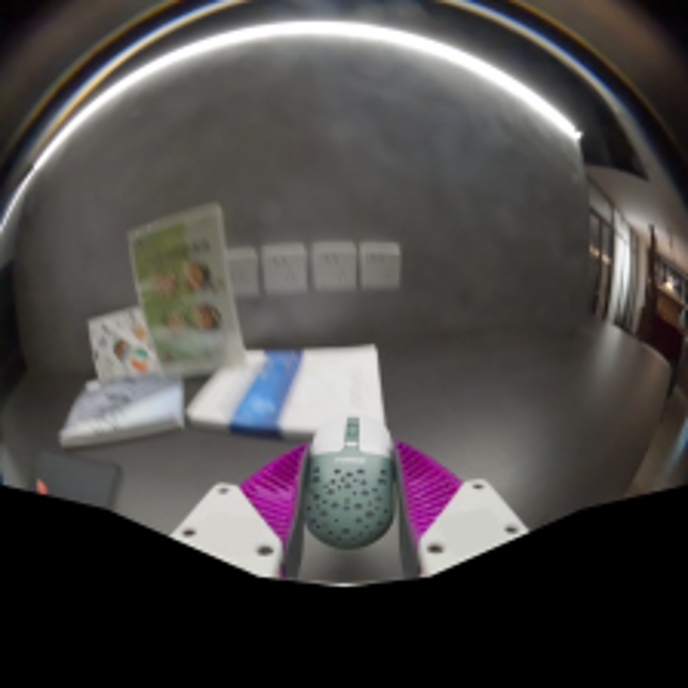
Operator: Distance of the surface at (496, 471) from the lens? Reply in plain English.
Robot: Along the camera's viewing axis, the surface at (496, 471) is 281 millimetres out.
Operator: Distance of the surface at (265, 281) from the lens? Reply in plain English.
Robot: Along the camera's viewing axis, the surface at (265, 281) is 531 millimetres out.
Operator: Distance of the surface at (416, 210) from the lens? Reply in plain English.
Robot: Along the camera's viewing axis, the surface at (416, 210) is 537 millimetres out.
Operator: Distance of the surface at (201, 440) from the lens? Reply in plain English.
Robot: Along the camera's viewing axis, the surface at (201, 440) is 337 millimetres out.
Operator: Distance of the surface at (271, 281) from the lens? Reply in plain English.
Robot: Along the camera's viewing axis, the surface at (271, 281) is 534 millimetres out.
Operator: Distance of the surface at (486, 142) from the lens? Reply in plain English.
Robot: Along the camera's viewing axis, the surface at (486, 142) is 486 millimetres out.
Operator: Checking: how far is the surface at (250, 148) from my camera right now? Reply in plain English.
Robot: The surface at (250, 148) is at a depth of 416 millimetres.
